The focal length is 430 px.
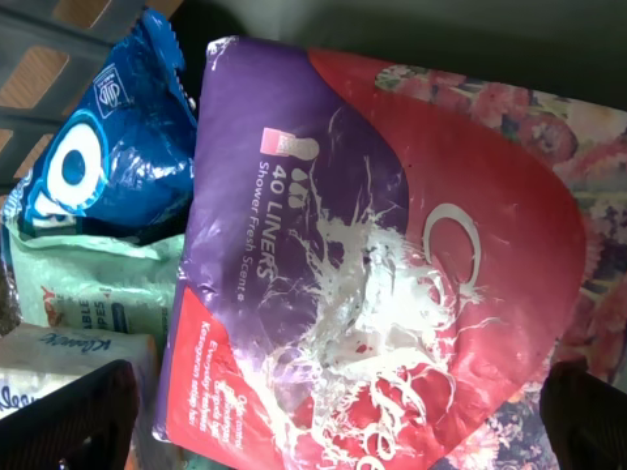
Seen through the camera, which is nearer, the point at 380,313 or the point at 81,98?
the point at 380,313

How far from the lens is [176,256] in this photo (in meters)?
0.165

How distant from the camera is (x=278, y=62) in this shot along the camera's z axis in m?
0.105

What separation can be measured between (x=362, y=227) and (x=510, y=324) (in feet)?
0.135

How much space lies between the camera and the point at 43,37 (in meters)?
0.118

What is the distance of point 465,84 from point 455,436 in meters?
0.087

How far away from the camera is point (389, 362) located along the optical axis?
103mm

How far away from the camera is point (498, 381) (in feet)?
0.322

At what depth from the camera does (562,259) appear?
0.307ft

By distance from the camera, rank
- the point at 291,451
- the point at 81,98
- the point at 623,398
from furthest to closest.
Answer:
the point at 81,98 > the point at 291,451 > the point at 623,398

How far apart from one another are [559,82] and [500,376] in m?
0.096

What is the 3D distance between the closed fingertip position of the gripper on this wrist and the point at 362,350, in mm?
13

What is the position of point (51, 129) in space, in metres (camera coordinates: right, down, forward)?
(-0.089, -0.036, 0.149)

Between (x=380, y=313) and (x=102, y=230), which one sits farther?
(x=102, y=230)

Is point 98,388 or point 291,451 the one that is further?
point 291,451

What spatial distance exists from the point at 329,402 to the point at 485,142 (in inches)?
2.95

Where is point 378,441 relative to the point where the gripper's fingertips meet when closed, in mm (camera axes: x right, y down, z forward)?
(12, 20, 13)

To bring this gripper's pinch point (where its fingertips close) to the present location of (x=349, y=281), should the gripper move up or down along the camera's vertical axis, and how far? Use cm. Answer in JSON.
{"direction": "up", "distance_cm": 2.2}

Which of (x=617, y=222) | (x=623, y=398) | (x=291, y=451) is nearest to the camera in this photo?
(x=623, y=398)

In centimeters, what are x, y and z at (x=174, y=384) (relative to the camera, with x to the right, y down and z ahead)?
(-4.1, 4.4, 12.7)

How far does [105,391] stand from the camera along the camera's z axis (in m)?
0.090

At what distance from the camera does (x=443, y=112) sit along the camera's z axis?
98 mm

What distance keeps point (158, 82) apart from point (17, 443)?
0.110 m

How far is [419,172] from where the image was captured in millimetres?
98

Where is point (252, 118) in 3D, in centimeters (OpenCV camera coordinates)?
(-1.5, -2.9, 10.6)

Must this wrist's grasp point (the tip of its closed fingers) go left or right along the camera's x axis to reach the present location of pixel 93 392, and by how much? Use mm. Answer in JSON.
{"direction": "left", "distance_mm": 48}

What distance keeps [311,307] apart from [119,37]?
0.350 feet
